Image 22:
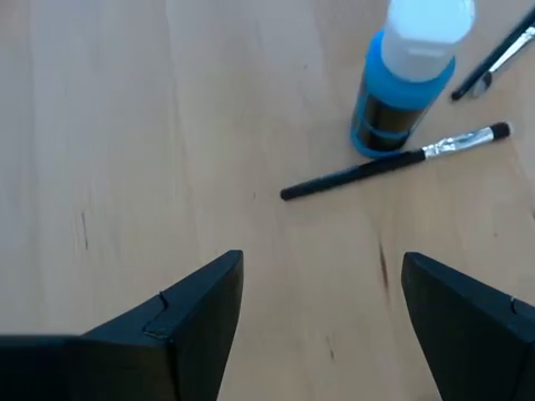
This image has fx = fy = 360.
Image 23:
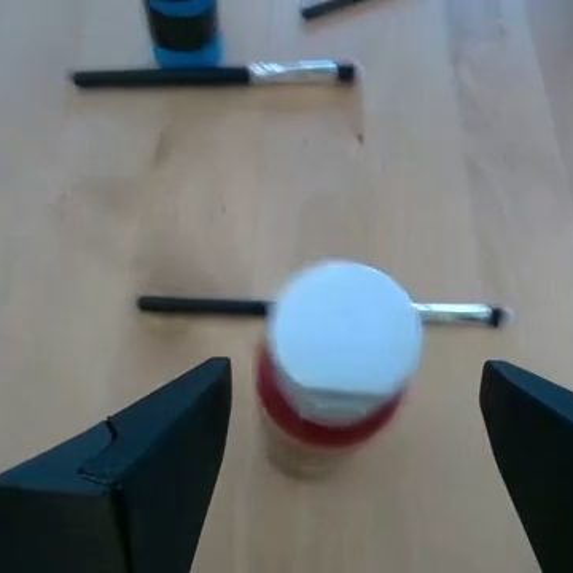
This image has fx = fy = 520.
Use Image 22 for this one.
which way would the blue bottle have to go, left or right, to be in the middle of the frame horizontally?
left

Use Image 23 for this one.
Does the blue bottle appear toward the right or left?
left

